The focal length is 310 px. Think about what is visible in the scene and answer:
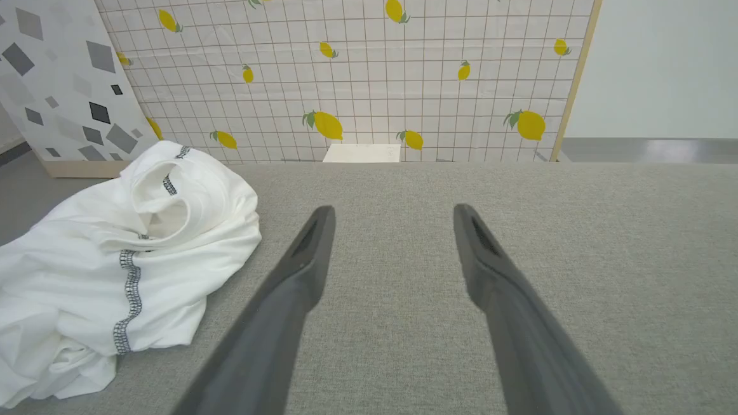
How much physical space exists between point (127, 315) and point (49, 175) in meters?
1.487

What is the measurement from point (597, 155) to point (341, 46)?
0.979m

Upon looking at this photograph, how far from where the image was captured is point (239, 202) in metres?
0.287

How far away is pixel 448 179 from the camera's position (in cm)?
38.0

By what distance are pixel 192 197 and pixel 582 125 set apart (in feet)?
3.921

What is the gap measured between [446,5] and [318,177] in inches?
22.80

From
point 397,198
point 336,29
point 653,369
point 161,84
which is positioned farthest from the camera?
point 161,84

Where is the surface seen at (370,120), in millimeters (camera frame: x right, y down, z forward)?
(5, -256, 893)

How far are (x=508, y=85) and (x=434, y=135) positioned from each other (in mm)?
235

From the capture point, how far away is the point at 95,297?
213 mm

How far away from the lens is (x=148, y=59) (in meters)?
0.847

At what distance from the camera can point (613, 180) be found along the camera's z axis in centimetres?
35.4

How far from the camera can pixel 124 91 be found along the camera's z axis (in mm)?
908

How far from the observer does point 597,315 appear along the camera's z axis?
0.217 meters

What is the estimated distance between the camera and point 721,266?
9.43 inches

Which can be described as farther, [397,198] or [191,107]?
[191,107]

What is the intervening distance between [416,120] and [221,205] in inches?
28.01

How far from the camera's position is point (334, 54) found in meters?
0.789

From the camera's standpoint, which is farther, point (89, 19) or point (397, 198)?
point (89, 19)

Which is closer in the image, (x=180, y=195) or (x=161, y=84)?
(x=180, y=195)

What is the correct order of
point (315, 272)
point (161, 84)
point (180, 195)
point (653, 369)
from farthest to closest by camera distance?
1. point (161, 84)
2. point (180, 195)
3. point (653, 369)
4. point (315, 272)

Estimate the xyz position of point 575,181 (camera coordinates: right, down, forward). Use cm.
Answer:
(24.8, -3.1, 35.7)

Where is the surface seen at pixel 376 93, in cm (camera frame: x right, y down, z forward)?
(2.1, -31.7, 84.1)
